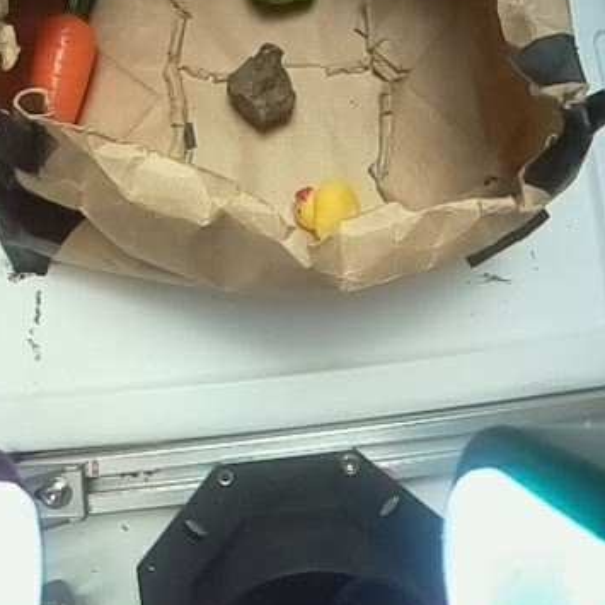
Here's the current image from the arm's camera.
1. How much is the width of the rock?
Just about 4 centimetres.
